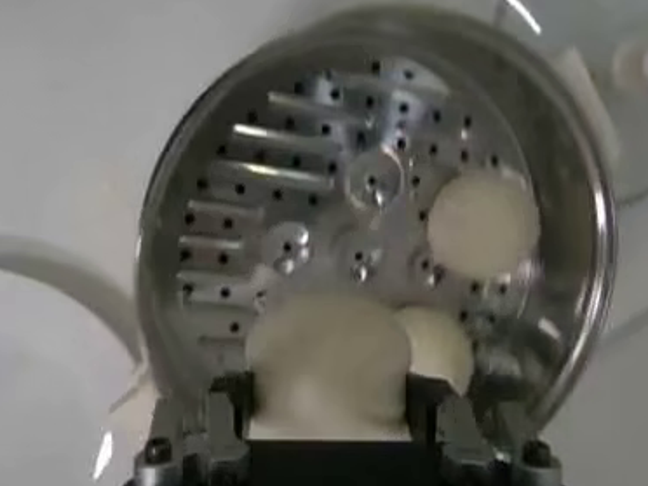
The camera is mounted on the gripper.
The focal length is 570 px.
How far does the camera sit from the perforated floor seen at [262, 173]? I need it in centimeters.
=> 36.9 centimeters
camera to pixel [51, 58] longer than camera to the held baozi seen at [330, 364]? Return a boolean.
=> true
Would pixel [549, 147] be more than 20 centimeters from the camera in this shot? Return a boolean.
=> true
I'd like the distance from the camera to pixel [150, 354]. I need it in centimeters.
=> 30.3 centimeters
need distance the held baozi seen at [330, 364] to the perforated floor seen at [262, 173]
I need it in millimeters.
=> 180 millimeters
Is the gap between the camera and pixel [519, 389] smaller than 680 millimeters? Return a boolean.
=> true
